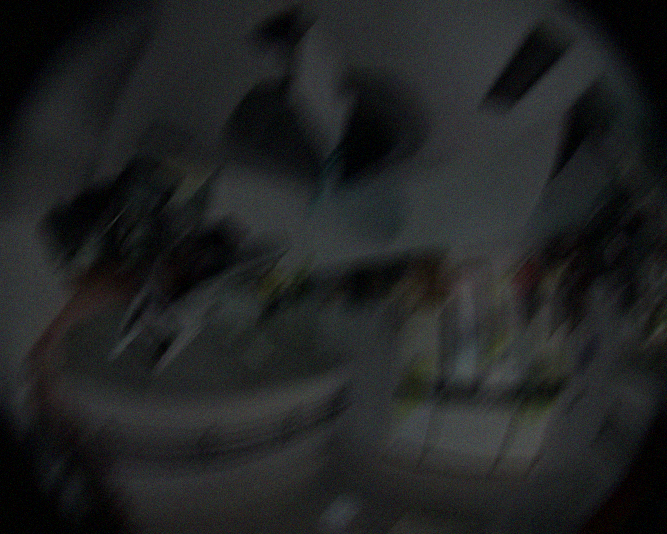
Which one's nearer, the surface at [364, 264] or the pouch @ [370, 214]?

the pouch @ [370, 214]

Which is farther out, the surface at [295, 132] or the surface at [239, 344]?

the surface at [239, 344]

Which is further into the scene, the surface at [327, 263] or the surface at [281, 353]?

the surface at [281, 353]

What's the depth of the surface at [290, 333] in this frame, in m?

5.12 m

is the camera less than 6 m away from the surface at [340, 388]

yep

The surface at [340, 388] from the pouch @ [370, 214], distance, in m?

3.97 m

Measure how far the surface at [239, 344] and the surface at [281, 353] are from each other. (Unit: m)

1.44 m

